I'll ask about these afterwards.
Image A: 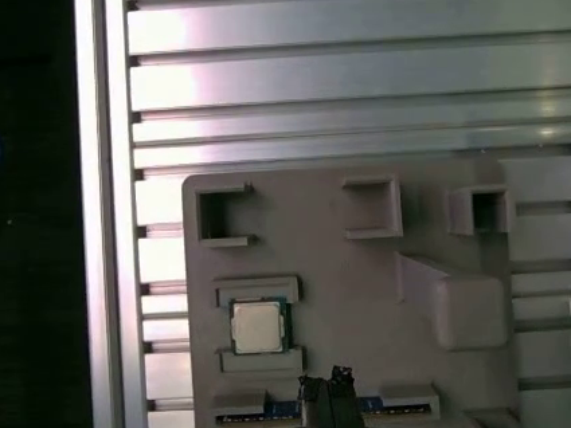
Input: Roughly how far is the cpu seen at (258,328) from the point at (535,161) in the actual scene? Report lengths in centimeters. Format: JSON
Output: {"estimate_cm": 22.0}
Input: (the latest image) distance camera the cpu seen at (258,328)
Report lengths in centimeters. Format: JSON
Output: {"estimate_cm": 34.8}
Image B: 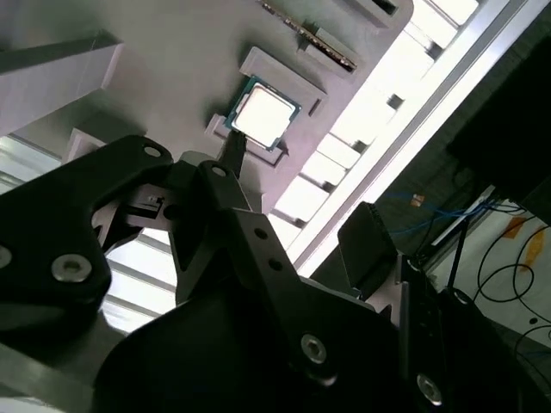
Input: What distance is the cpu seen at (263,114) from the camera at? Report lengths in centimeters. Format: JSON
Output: {"estimate_cm": 21.8}
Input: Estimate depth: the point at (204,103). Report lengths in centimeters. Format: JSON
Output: {"estimate_cm": 22.5}
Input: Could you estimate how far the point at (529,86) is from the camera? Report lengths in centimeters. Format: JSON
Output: {"estimate_cm": 100.0}
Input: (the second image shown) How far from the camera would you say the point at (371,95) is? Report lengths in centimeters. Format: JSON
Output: {"estimate_cm": 23.7}
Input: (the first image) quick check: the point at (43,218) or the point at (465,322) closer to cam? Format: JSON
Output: {"estimate": "point at (465,322)"}
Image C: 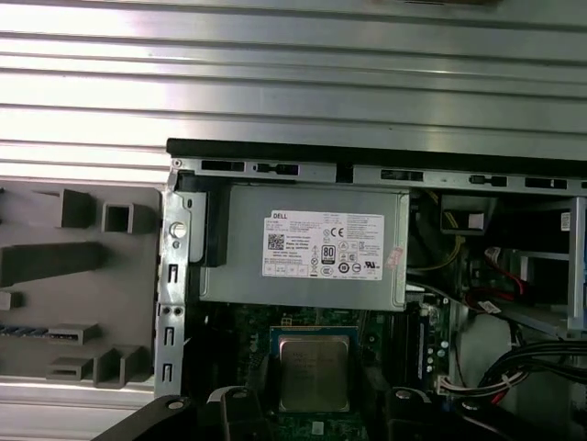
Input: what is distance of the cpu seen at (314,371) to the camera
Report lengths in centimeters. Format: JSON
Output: {"estimate_cm": 14.8}
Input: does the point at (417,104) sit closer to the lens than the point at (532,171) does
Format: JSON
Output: {"estimate": false}
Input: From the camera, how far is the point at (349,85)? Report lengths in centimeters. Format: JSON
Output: {"estimate_cm": 39.8}
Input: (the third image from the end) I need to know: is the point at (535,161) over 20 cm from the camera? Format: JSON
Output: {"estimate": true}
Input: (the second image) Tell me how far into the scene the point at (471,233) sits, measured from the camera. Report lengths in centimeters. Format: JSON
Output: {"estimate_cm": 120.7}
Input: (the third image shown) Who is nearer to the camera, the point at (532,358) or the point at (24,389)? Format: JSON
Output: {"estimate": "point at (532,358)"}
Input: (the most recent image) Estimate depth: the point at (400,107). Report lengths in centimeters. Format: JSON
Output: {"estimate_cm": 39.7}
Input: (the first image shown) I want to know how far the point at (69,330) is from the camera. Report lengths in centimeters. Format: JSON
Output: {"estimate_cm": 124.1}
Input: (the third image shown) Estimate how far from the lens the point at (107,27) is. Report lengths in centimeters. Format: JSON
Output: {"estimate_cm": 39.9}
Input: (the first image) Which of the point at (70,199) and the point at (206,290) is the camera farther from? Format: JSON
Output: {"estimate": "point at (70,199)"}
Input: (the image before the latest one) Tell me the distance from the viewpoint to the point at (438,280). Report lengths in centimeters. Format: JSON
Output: {"estimate_cm": 129.8}
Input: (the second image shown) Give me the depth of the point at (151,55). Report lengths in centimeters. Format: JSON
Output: {"estimate_cm": 20.9}
